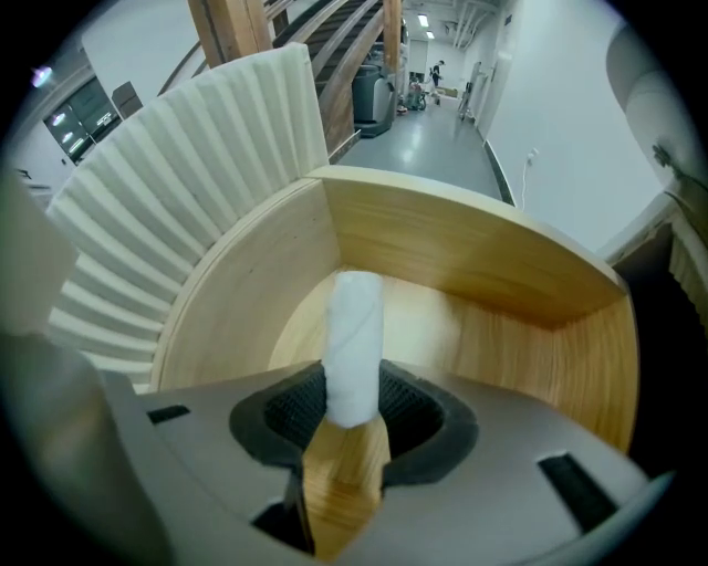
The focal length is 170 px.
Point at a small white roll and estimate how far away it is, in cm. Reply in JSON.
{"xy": [355, 313], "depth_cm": 9.2}
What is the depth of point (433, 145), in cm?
131.0
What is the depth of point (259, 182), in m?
0.080
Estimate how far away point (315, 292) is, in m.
0.174
